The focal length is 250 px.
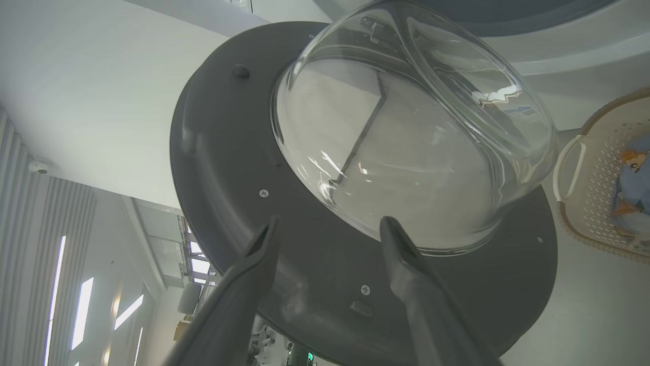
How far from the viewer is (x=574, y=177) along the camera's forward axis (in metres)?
0.390

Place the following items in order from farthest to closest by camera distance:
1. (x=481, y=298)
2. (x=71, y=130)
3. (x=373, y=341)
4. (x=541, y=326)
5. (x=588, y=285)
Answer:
(x=71, y=130) → (x=541, y=326) → (x=588, y=285) → (x=481, y=298) → (x=373, y=341)

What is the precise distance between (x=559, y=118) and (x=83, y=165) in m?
1.587

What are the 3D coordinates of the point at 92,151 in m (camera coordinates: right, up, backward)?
(-0.895, 0.197, -0.948)

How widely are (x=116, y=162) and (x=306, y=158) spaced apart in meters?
1.154

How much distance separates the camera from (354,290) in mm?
171

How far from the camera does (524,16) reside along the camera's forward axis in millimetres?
307

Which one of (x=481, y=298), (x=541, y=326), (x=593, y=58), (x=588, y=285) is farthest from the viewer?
(x=541, y=326)

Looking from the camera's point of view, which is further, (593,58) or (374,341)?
(593,58)

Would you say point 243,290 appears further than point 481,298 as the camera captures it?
No

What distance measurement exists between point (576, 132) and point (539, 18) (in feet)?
1.093

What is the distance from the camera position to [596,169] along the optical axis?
388 millimetres

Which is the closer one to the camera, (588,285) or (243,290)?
(243,290)

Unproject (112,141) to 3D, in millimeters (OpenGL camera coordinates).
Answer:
(-757, 222, -887)

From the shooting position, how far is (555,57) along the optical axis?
1.125 feet

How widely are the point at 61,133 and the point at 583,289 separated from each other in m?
1.531

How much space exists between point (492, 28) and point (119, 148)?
115.5 cm

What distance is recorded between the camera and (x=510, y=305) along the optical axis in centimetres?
21.1

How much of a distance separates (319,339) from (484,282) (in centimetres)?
15.5

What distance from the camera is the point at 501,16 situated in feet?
1.062

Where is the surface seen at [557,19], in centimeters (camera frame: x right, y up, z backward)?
(29.2, 22.8, -29.1)

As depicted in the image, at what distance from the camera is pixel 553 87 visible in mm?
389

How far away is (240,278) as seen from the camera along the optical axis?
75mm
